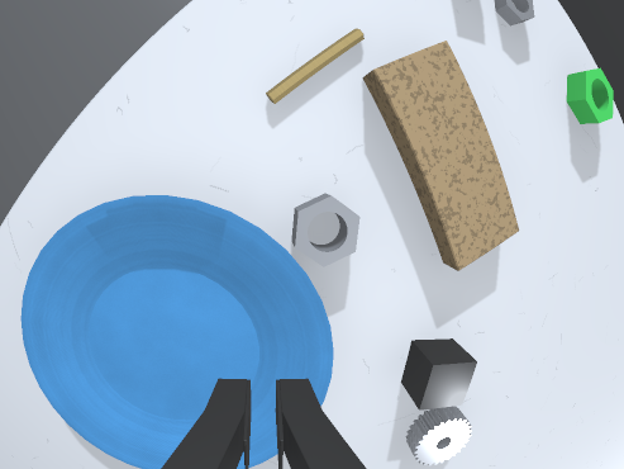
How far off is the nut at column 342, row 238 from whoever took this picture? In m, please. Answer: 0.190
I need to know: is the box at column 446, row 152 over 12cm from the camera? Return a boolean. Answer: true
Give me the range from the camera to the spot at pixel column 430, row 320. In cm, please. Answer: 22.2
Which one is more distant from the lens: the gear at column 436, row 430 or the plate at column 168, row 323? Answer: gear
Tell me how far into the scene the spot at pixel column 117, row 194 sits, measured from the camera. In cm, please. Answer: 17.6
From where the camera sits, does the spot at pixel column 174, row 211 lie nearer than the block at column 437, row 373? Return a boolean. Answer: true
